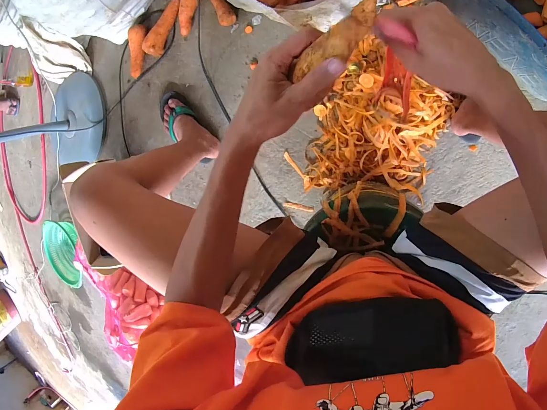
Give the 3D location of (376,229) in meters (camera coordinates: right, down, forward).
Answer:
(0.170, 0.041, 0.466)

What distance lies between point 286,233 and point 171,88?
66.5cm

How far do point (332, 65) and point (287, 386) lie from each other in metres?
0.300

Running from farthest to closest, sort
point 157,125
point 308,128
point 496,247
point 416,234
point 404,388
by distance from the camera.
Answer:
point 157,125
point 308,128
point 416,234
point 496,247
point 404,388

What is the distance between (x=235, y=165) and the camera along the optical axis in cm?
30.0

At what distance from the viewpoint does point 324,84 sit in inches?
10.21

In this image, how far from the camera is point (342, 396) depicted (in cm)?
20.4

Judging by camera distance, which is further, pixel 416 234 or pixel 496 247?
pixel 416 234

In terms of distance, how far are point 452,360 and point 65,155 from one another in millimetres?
1386

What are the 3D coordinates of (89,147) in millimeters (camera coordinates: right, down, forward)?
(-724, -220, 972)

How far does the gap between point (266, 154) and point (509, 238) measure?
2.097ft

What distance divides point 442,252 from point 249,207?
1.965 ft

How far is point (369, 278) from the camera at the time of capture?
0.342 meters

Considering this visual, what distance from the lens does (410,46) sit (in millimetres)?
237

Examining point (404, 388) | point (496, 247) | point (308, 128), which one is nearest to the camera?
point (404, 388)

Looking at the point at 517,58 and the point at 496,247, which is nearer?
the point at 496,247

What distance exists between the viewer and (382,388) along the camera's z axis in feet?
0.669

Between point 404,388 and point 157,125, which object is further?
point 157,125

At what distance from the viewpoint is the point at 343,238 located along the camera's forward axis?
485 mm

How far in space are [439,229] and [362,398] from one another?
0.261 meters

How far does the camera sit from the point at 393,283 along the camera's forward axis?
0.328m

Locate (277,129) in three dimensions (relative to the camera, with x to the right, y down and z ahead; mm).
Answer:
(3, -75, 288)

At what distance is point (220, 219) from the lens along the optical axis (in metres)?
0.316
